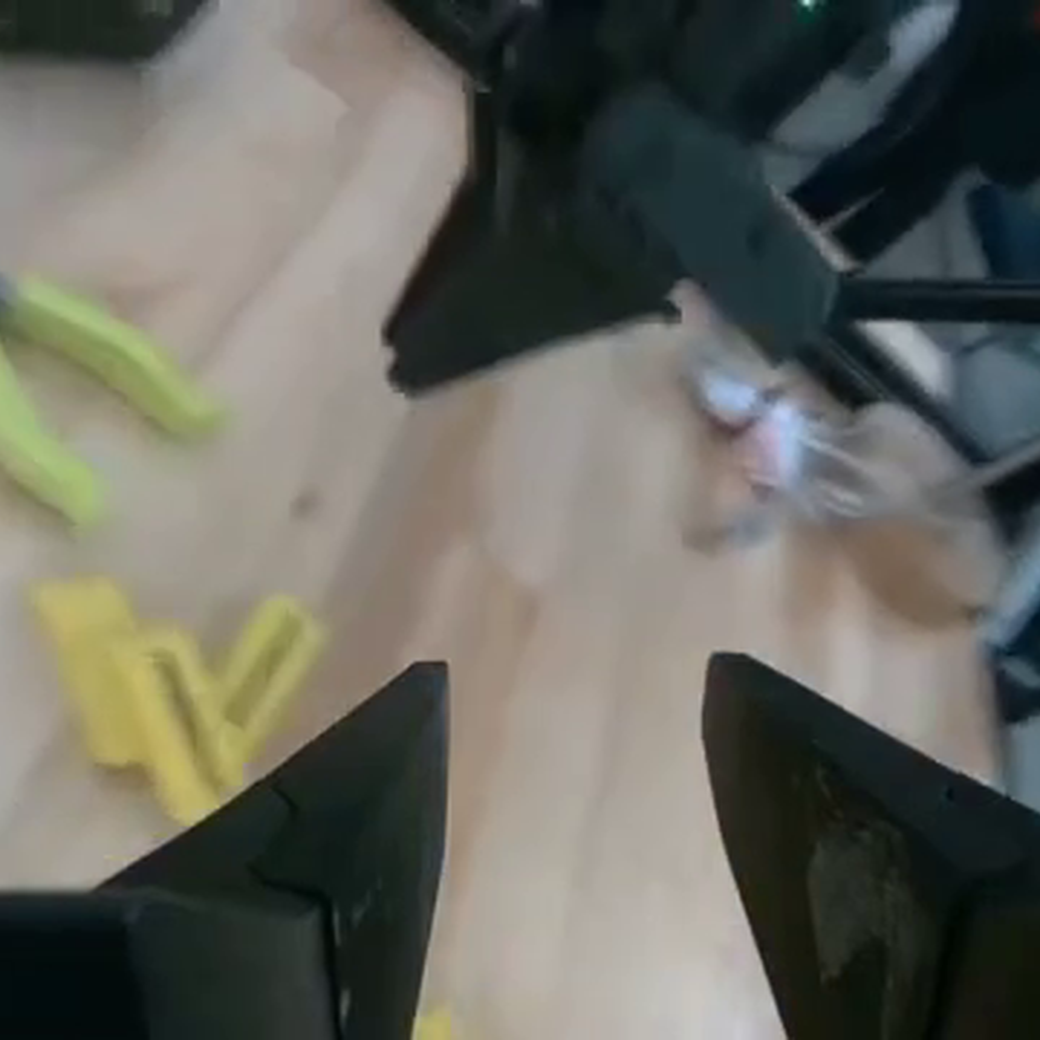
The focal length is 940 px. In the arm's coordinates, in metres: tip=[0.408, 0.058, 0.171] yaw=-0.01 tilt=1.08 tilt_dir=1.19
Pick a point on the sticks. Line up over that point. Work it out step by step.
Sticks: pixel (169, 720)
Going straight down, the gripper lands at: (127, 954)
Offset right in the image ≈ -0.008 m (as if seen from straight overhead; perspective puts the point's pixel right of the landing spot)
Offset up in the image ≈ 0.053 m
Image right, in the arm's axes = (cos(yaw), sin(yaw)) = (cos(-0.01), sin(-0.01)) = (1.000, -0.010)
Image up, in the arm's axes = (-sin(yaw), cos(yaw)) = (0.010, 1.000)
Move = offset right × image right + offset up × image up = -0.008 × (1.000, -0.010) + 0.053 × (0.010, 1.000) = (-0.007, 0.053) m
Goal = tip + move = (0.408, 0.058) + (-0.007, 0.053) = (0.401, 0.111) m
Length of the move = √((-0.007)² + 0.053²) = 0.053 m
Lined up already (within 0.02 m)? 0.053 ≥ 0.02, so no
